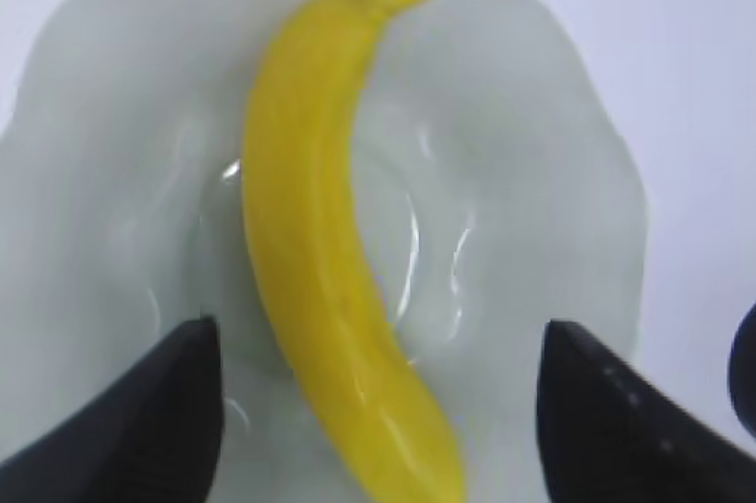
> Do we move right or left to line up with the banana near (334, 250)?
Left.
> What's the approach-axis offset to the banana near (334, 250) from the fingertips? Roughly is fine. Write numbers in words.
One hundred seventeen millimetres.
